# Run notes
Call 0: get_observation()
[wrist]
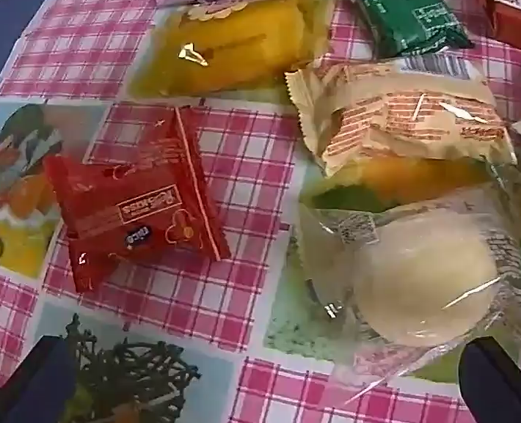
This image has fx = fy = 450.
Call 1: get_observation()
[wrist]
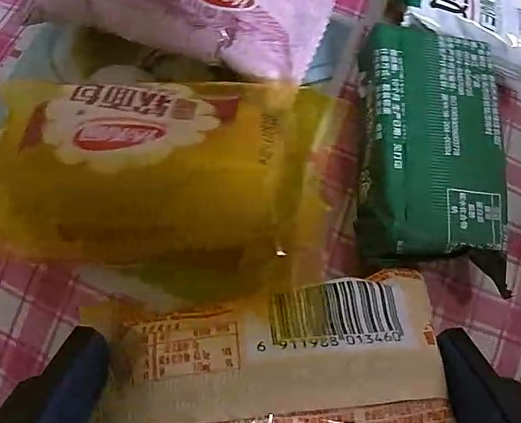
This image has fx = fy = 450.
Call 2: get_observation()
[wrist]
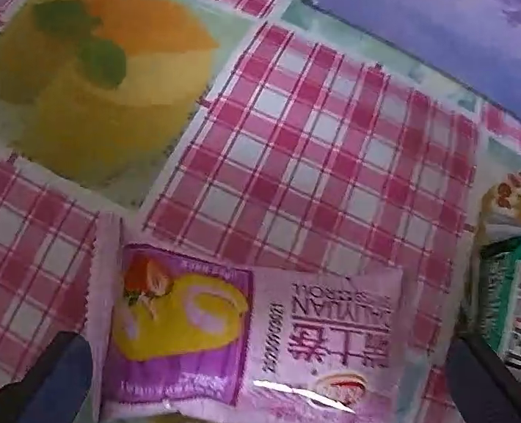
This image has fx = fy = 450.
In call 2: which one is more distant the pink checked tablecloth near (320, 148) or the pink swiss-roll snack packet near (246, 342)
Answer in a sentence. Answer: Comparing how far the pink checked tablecloth near (320, 148) and the pink swiss-roll snack packet near (246, 342) are from the camera, the farther is the pink checked tablecloth.
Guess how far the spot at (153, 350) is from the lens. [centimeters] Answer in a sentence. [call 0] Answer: From the look of it, the spot at (153, 350) is 20.7 centimeters from the camera.
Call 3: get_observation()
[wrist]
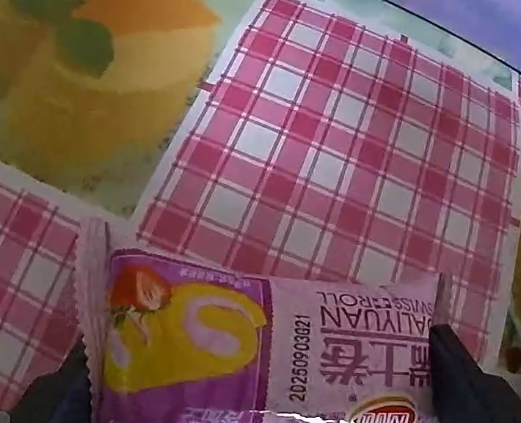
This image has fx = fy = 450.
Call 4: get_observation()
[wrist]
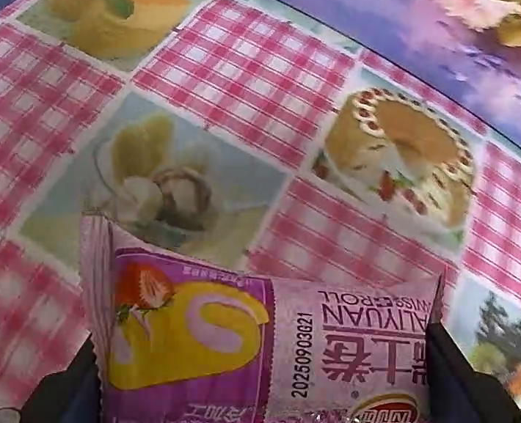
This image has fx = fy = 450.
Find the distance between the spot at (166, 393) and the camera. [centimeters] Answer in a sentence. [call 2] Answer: From where the picture was taken, the spot at (166, 393) is about 11.7 centimeters away.
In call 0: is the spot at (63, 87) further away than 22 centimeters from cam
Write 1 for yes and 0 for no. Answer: 1
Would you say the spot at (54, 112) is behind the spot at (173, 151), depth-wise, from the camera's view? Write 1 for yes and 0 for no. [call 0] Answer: 1
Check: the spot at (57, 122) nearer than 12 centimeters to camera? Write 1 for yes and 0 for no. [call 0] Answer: 0
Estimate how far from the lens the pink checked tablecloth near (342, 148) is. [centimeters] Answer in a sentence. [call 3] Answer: The distance between the lens and the pink checked tablecloth near (342, 148) is 16.0 centimeters.
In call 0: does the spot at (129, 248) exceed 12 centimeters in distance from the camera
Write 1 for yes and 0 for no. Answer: 1
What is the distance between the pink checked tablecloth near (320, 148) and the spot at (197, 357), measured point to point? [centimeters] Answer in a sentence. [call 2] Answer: Measured point to point, the pink checked tablecloth near (320, 148) and the spot at (197, 357) are 11.0 centimeters apart.
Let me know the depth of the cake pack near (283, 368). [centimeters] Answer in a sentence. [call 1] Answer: Seen from the camera, the cake pack near (283, 368) lies at a depth of 9.2 centimeters.
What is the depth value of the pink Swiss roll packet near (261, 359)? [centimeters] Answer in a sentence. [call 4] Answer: From where the picture was taken, the pink Swiss roll packet near (261, 359) is about 9.4 centimeters away.
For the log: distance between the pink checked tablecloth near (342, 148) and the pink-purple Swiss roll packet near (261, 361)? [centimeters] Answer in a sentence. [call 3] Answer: The 3D distance between the pink checked tablecloth near (342, 148) and the pink-purple Swiss roll packet near (261, 361) comes to 9.0 centimeters.
